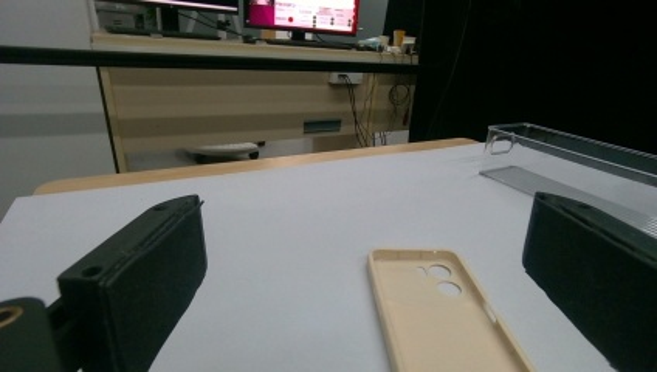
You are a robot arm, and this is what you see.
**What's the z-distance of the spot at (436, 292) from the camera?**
I'd say 26 cm.

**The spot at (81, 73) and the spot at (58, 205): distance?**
About 105 cm apart.

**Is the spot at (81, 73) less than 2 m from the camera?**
yes

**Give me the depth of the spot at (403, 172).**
Depth: 50 cm.

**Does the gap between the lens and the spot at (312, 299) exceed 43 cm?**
no

